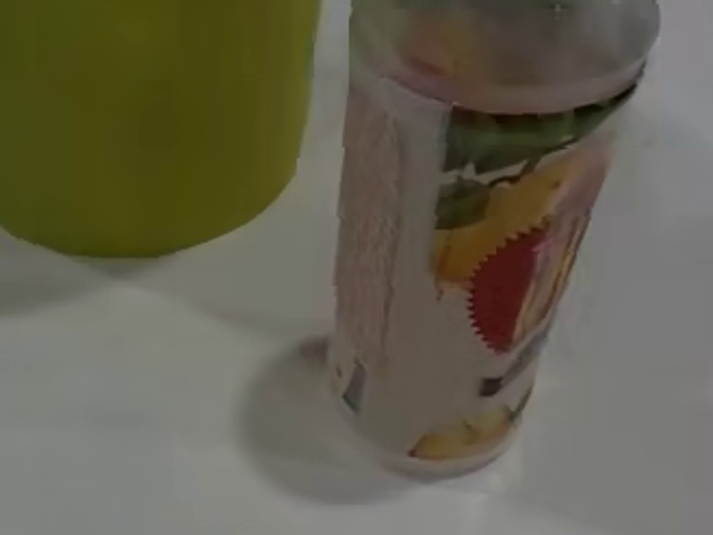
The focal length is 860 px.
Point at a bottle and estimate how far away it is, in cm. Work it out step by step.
Location: (495, 48)
Opposite edges: (351, 55), (641, 73)
Size in the image = √((641 - 351)² + (73 - 55)²) = 291 px
True size ≈ 6.1 cm
Distance from the camera = focal length · true size / size in the image = 860 · 6.1 / 291 = 18.0 cm
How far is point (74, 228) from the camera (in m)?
0.340
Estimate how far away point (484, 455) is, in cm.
27.9
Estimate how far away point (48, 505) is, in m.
0.276
